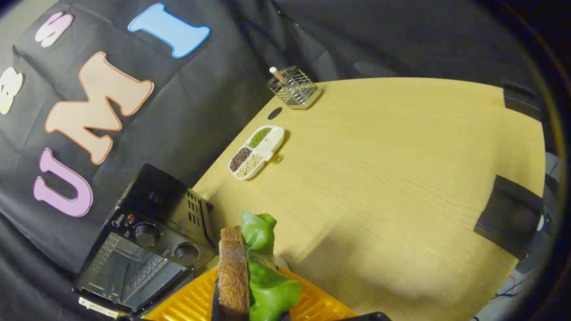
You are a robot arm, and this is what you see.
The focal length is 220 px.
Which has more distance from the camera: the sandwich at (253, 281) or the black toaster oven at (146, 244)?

the black toaster oven

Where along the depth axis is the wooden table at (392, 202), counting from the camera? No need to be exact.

21 centimeters

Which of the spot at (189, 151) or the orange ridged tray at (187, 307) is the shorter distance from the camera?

the orange ridged tray at (187, 307)

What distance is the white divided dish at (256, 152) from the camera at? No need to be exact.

46 centimeters

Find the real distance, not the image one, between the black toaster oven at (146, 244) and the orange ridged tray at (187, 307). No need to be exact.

21 centimeters

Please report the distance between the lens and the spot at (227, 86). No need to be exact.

65 centimeters

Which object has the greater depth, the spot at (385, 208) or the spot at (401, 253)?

the spot at (385, 208)

